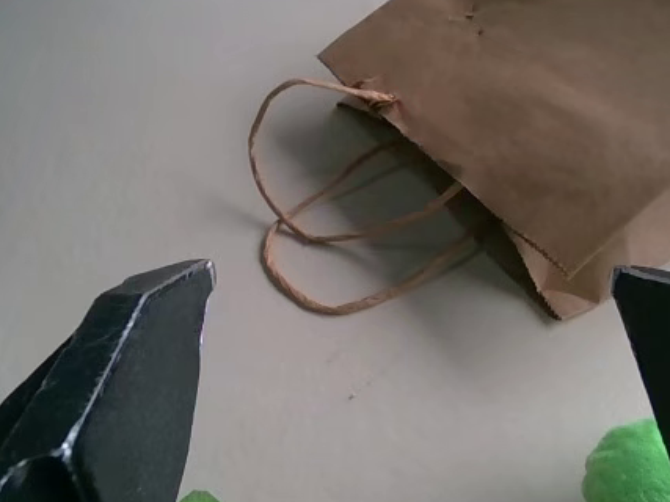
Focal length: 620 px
1. depth from camera for the spot at pixel (258, 275)
In centimeters, please.
29.3
2. what depth is the spot at pixel (382, 16) at
In centimeters, please.
34.1
3. Need depth of the spot at pixel (570, 115) from the camera. In centimeters, please.
25.5
4. Is the spot at pixel (421, 430) located more distant from the camera compared to the spot at pixel (178, 443)?
yes
5. Determine whether the spot at pixel (433, 374) is positioned at a distance of less than 20 cm from the camera.
no
6. Tell me how far into the scene the spot at pixel (341, 225) sits, measured from the camera. In centimeters, please.
30.9
